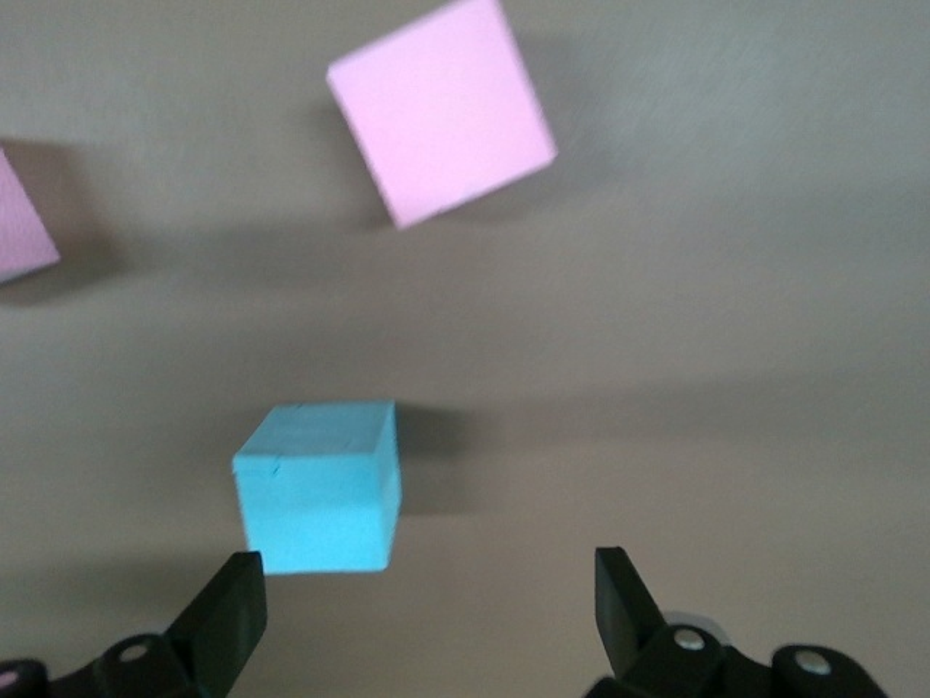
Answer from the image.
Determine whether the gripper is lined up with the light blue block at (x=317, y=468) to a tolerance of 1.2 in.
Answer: No
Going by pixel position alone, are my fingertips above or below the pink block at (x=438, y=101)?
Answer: Below
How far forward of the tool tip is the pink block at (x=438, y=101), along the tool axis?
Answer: 41 mm
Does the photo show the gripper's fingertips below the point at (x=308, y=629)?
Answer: No
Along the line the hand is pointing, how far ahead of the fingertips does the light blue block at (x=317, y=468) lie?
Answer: 72 mm
